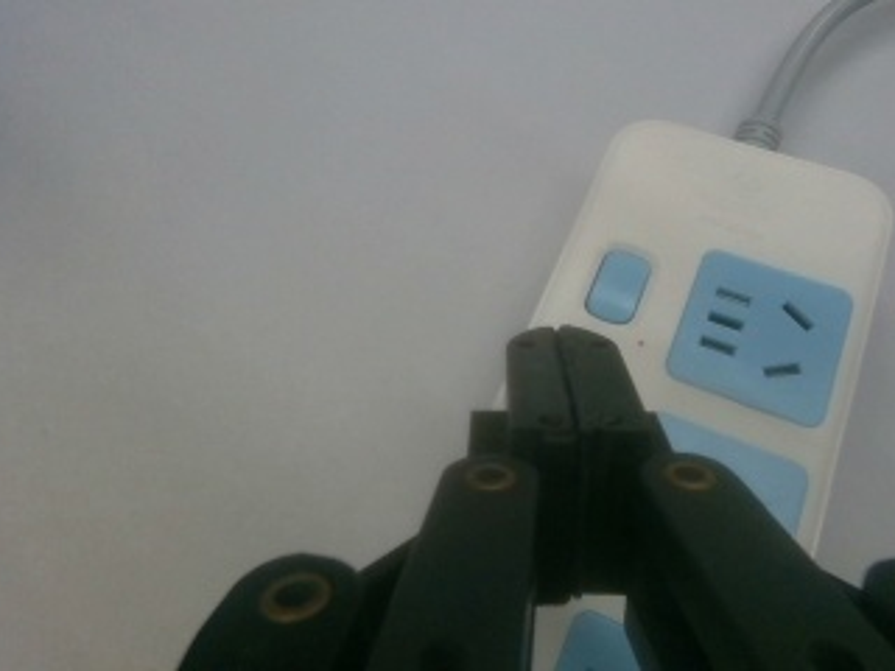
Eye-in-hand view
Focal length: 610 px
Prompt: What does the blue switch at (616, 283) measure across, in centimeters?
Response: Approximately 1.2 centimeters

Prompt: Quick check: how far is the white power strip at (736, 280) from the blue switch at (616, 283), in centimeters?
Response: Approximately 2.7 centimeters

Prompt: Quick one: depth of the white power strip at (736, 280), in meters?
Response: Approximately 0.140 meters

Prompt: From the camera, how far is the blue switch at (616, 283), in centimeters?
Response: Approximately 14.2 centimeters

